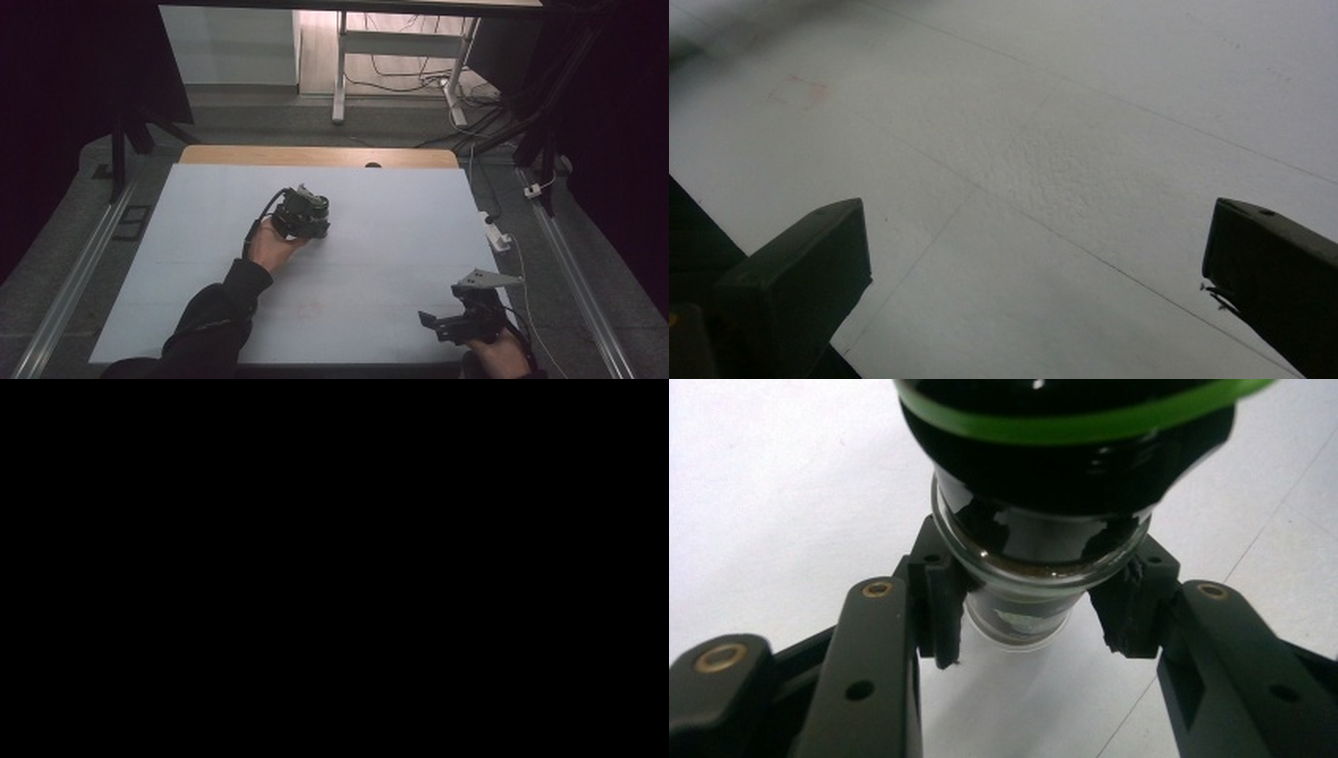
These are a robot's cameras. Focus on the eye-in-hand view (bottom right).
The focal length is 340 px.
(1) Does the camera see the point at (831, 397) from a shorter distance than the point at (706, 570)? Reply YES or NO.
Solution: NO
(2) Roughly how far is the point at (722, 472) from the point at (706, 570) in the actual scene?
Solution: 5.2 cm
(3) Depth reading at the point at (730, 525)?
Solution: 16.0 cm
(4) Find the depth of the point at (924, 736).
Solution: 13.7 cm
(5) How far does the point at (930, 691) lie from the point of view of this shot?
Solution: 14.3 cm
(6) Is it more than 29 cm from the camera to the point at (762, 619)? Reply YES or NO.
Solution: NO
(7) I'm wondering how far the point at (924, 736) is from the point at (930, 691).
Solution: 1.7 cm
